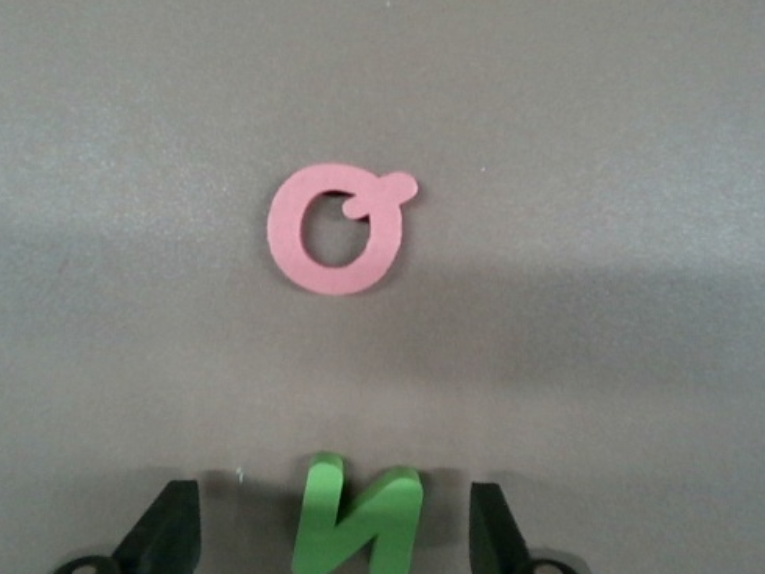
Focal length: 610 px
### Picture a shutter sliding down over the image from the top. Which gets covered first: the small chunky green letter at (359, 520) or the pink letter at (337, 230)?
a. the small chunky green letter
b. the pink letter
b. the pink letter

### If this photo were rotated 180 degrees, which would then sit nearer the bottom edge, the small chunky green letter at (359, 520) or the pink letter at (337, 230)?
a. the small chunky green letter
b. the pink letter
b. the pink letter

